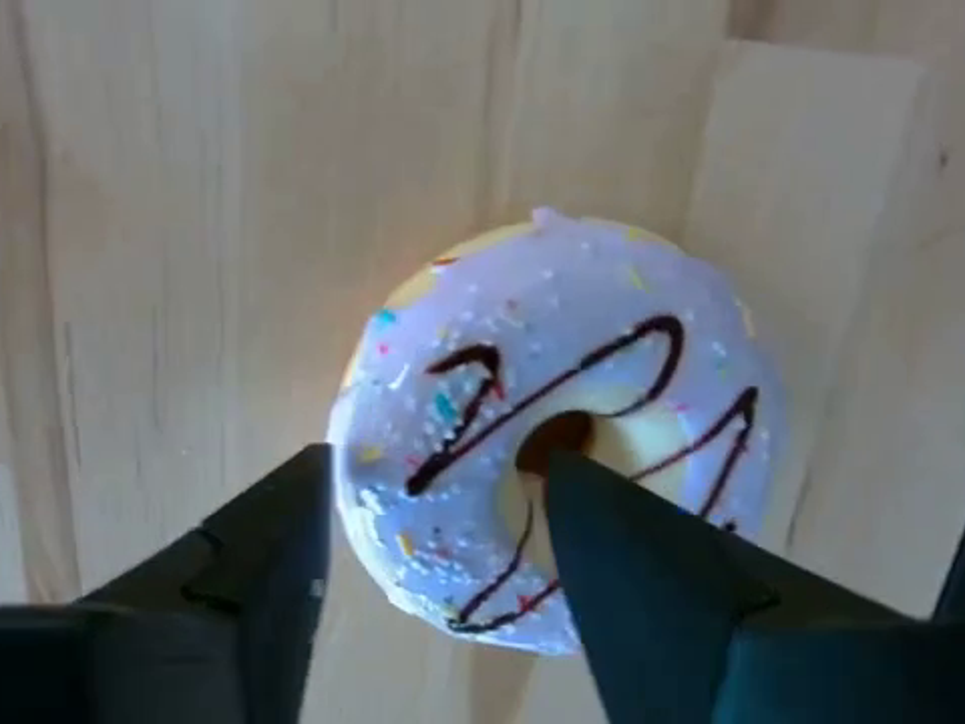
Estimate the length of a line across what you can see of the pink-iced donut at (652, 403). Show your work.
True span ≈ 8.1 cm
Edge pixels: (350, 547), (746, 312)
Apparent span = √((746 - 350)² + (547 - 312)²) = 460 px
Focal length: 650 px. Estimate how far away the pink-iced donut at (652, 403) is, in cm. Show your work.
Depth = focal length × true span / apparent span = 650 × 8.1 / 460 = 11.4 cm
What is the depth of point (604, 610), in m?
0.09
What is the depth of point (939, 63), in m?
0.14
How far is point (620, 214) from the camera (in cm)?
13.5
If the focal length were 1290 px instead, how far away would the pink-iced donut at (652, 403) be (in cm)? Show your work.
Depth = focal length × true span / apparent span = 1290 × 8.1 / 460 = 22.7 cm
